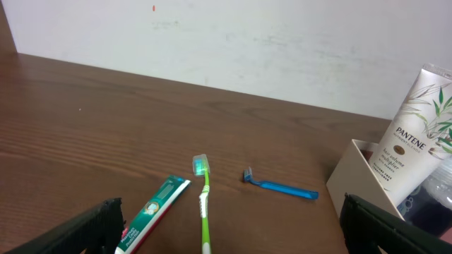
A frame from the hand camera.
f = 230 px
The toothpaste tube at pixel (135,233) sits 6.9 inches from the gripper's fingertips.
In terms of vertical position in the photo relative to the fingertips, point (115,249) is further down.
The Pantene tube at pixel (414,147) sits 9.0 inches from the gripper's fingertips.
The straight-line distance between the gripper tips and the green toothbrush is 9.4 inches.
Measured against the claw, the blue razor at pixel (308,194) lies right.
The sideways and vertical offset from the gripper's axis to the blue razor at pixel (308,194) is 4.6 inches to the right and 6.3 inches down.
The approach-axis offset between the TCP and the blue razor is 7.3 inches.
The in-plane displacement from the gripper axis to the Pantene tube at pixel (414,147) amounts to 7.4 inches to the right and 1.8 inches down.
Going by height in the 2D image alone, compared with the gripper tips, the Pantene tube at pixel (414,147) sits higher.
